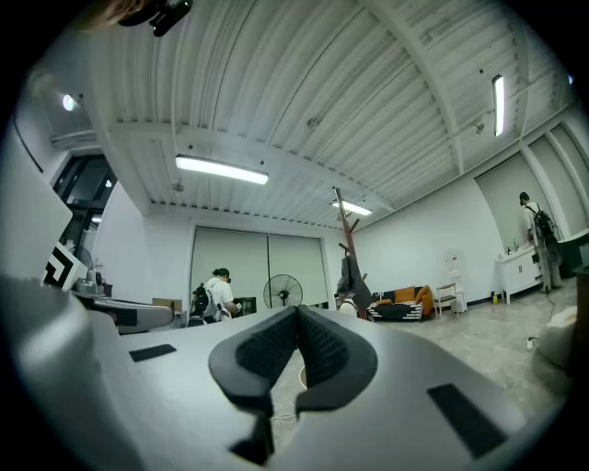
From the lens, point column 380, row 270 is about 4.490 m away.
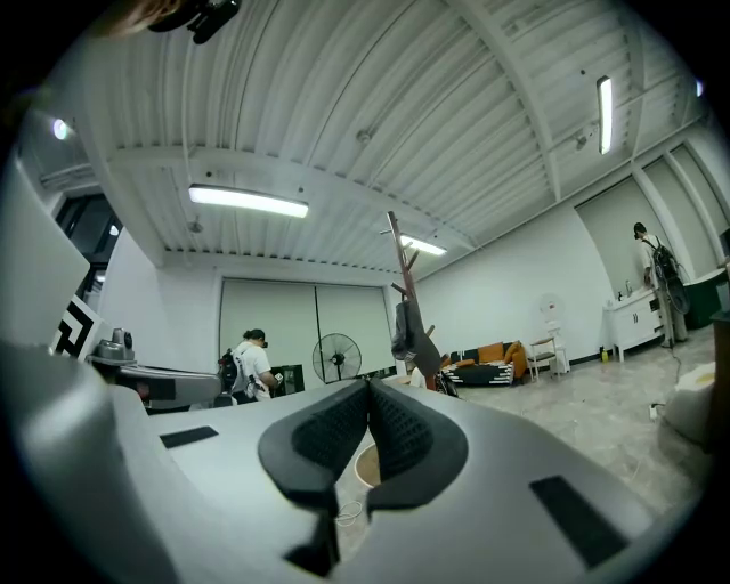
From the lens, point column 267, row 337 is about 3.626 m away.
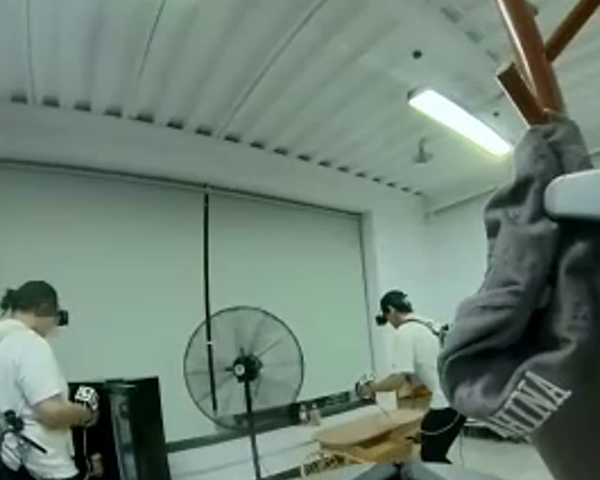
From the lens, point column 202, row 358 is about 2.949 m away.
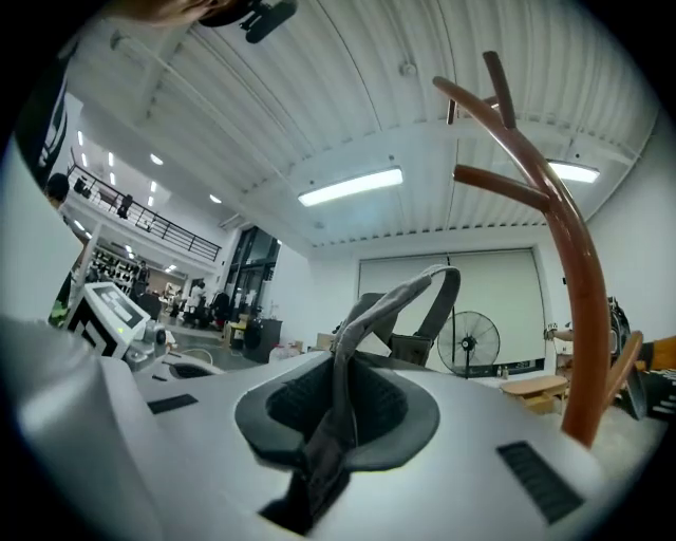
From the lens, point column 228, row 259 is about 6.675 m away.
